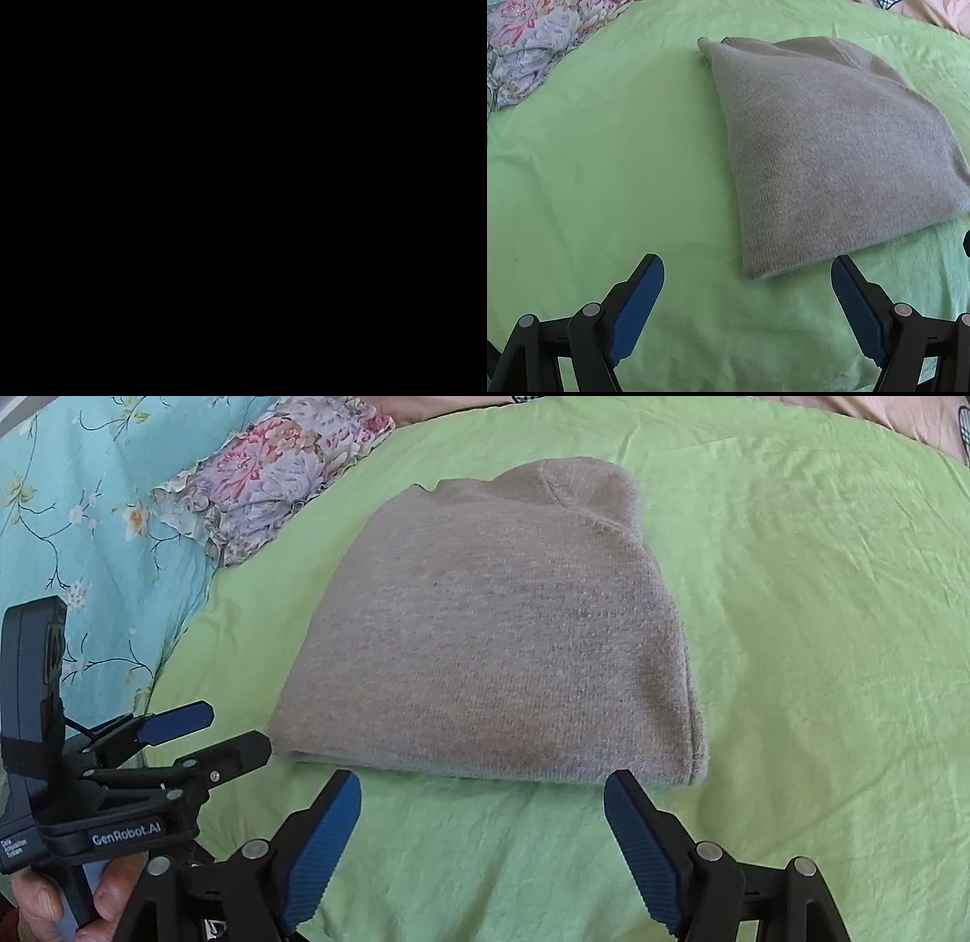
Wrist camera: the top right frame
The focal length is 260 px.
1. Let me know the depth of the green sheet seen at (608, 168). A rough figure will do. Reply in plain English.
Approximately 215 mm.
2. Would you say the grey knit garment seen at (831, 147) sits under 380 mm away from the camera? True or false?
true
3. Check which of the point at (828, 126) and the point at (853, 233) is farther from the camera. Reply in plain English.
The point at (828, 126), it's more distant.
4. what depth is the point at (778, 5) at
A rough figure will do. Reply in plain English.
It's 426 mm away.
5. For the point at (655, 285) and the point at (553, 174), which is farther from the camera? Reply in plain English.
The farther one is the point at (553, 174).
